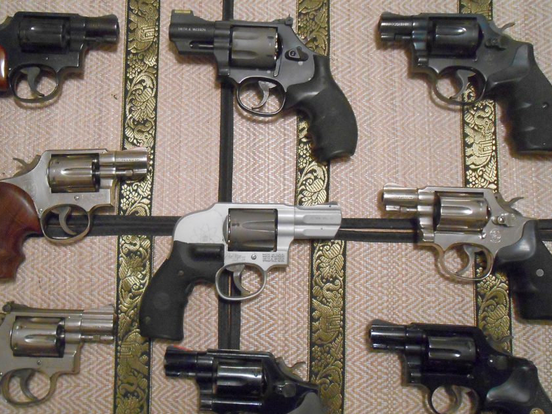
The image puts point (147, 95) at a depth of 49.9cm.
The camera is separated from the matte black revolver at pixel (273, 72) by 47.9cm.
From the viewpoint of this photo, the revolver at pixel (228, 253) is 44.9cm away.
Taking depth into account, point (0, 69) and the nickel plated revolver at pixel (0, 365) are 26.3cm apart.
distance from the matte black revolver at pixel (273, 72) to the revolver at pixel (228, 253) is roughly 17.1cm
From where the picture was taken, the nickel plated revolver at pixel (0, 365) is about 44.7cm away.
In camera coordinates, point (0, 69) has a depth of 48.1cm.
